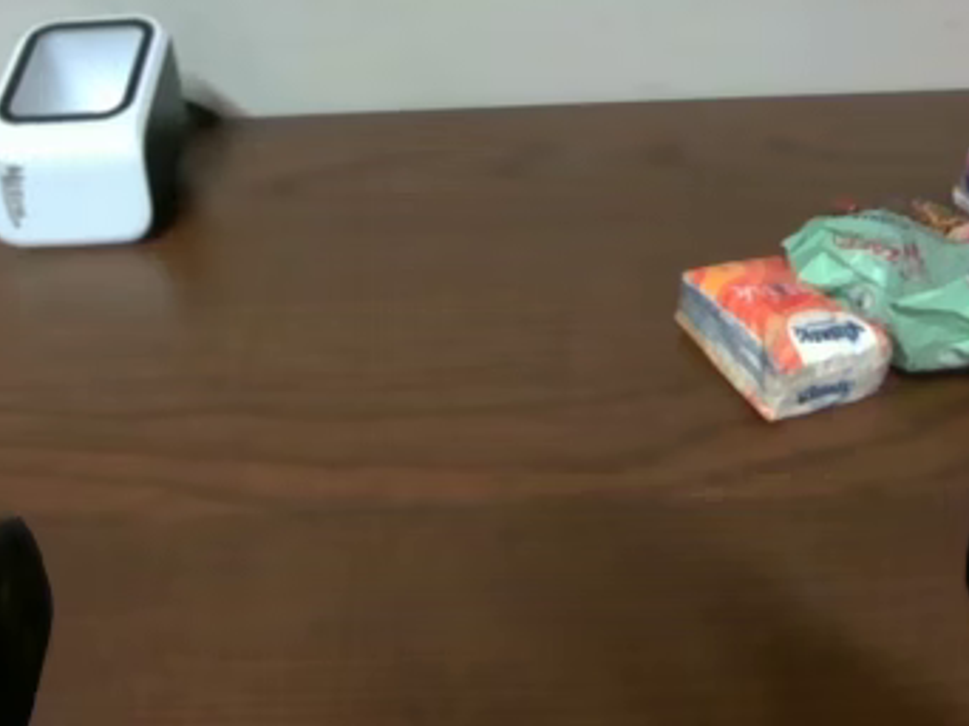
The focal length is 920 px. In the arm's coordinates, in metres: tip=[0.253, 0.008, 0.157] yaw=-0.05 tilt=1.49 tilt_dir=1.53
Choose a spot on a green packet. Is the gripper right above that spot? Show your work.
Green packet: pixel (927, 287)
Where the gripper would land: below the image
Gap right in the image ≈ 0.164 m
Gap up in the image ≈ 0.233 m
Image right, in the arm's axes = (cos(yaw), sin(yaw)) = (cos(-0.05), sin(-0.05)) = (0.999, -0.050)
Image up, in the arm's axes = (-sin(yaw), cos(yaw)) = (0.050, 0.999)
Move = gap right × image right + gap up × image up = 0.164 × (0.999, -0.050) + 0.233 × (0.050, 0.999) = (0.175, 0.225) m
New position = tip + move = (0.253, 0.008) + (0.175, 0.225) = (0.428, 0.233) m
Distance to move = √(0.175² + 0.225²) = 0.285 m
Lined up (within 0.02 m)? 0.285 ≥ 0.02, so no
